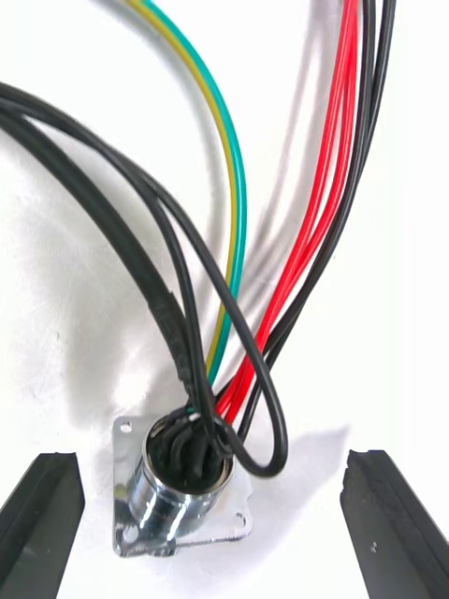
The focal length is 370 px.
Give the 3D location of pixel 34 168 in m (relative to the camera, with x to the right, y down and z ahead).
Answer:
(-0.048, -0.034, 0.094)

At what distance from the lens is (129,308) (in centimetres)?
10.6

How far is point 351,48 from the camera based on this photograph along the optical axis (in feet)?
0.273

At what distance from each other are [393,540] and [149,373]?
0.074 meters

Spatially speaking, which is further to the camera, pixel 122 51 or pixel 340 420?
pixel 340 420

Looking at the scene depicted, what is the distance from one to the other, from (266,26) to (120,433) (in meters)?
0.114

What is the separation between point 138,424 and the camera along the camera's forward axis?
4.41 inches

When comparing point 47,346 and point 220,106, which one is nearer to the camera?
point 220,106

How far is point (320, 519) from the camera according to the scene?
0.130 m

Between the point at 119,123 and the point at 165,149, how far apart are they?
13mm

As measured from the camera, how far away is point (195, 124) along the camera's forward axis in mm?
90

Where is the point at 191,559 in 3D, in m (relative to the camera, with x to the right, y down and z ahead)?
(-0.011, 0.099, 0.137)

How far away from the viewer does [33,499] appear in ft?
0.288

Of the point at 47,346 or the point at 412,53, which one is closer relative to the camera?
the point at 412,53

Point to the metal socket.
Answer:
(178,487)

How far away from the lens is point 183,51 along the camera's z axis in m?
0.083

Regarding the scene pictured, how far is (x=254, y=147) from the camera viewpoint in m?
0.091

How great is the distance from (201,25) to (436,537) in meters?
0.122
